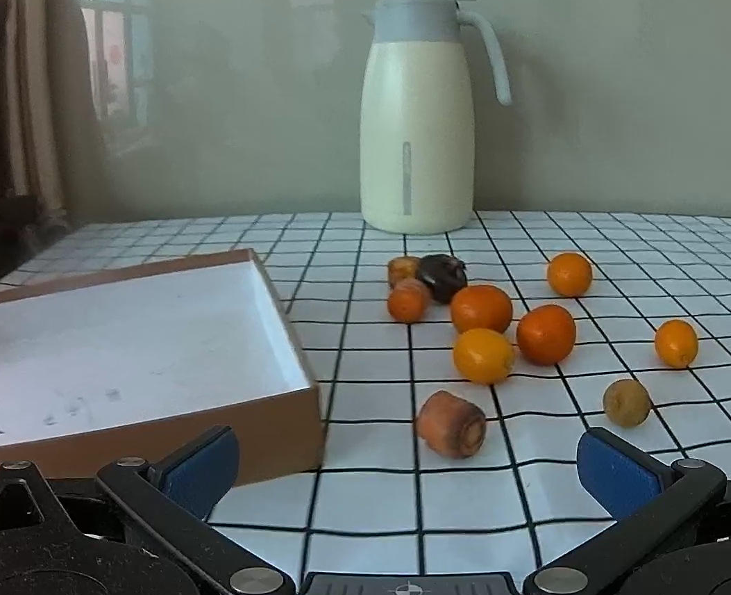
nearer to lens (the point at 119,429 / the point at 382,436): point at 119,429
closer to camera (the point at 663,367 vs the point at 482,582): point at 482,582
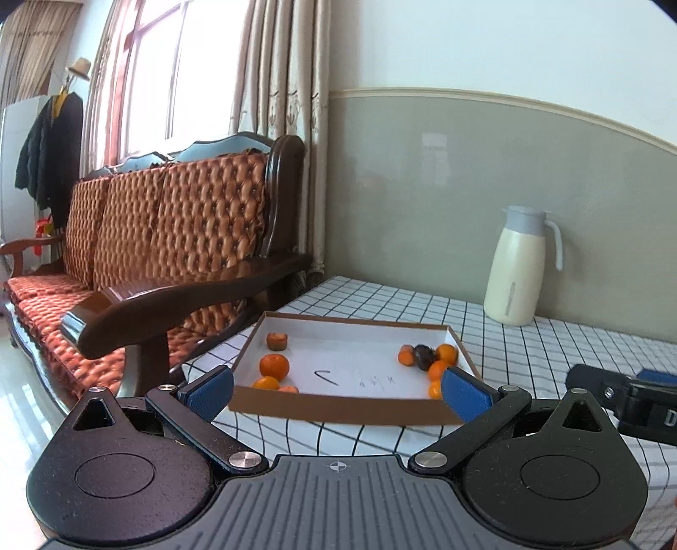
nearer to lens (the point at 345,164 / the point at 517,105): point at 517,105
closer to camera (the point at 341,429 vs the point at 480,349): point at 341,429
